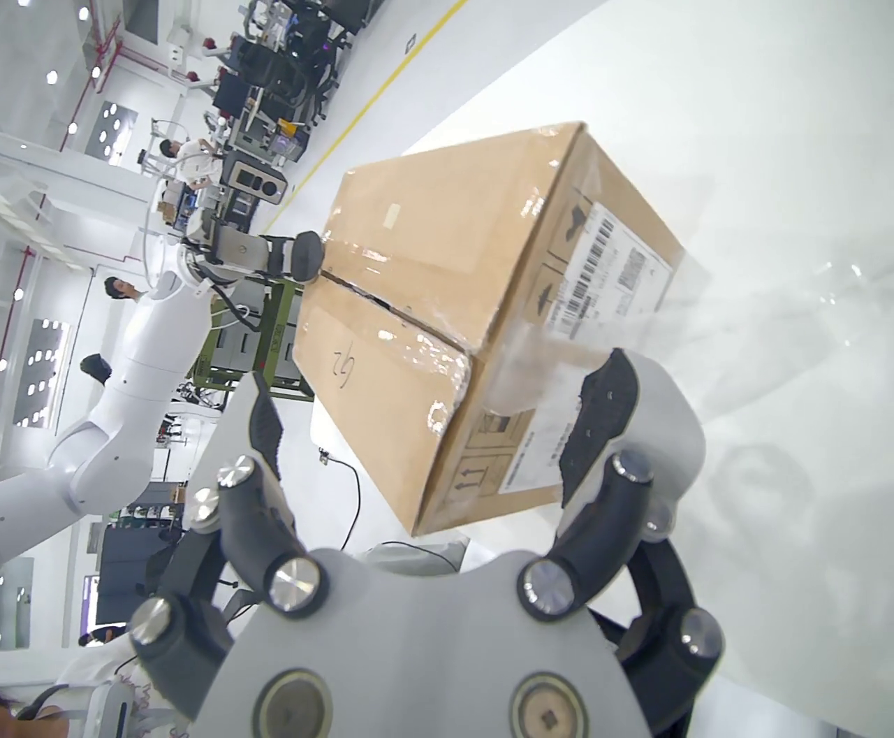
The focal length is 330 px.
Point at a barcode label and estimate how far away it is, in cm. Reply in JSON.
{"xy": [634, 265], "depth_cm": 20.8}
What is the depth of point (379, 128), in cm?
242.8
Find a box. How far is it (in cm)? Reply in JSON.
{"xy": [476, 268], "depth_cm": 18.0}
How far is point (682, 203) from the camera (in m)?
0.247
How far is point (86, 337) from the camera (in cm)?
484.1
